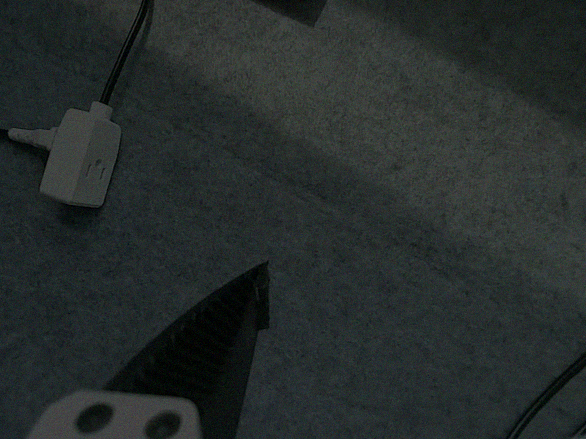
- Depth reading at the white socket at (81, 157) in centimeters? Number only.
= 21.0
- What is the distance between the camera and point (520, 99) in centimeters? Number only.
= 23.7
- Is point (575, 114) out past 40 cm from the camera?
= No.
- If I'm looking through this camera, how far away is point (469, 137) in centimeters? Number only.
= 23.7
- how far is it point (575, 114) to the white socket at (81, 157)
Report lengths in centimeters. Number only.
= 27.2
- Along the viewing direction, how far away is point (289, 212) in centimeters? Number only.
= 23.8
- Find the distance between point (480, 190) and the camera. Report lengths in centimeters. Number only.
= 23.7
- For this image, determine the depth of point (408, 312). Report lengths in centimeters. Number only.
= 23.8
